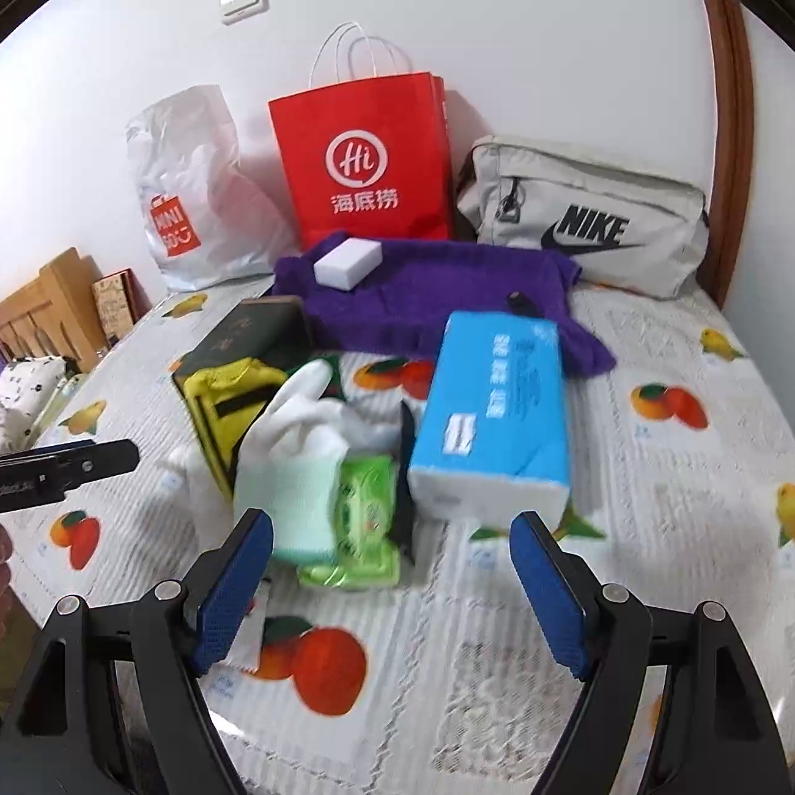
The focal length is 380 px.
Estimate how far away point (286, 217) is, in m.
0.538
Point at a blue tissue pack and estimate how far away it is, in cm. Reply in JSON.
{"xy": [491, 448], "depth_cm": 19.5}
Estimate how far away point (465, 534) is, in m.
0.221
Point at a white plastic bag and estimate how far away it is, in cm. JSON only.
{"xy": [212, 224], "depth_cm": 43.9}
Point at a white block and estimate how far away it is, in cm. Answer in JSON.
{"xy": [354, 258], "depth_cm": 42.7}
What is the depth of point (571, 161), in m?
0.358
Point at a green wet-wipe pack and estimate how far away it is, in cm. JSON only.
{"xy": [369, 561], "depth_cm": 18.8}
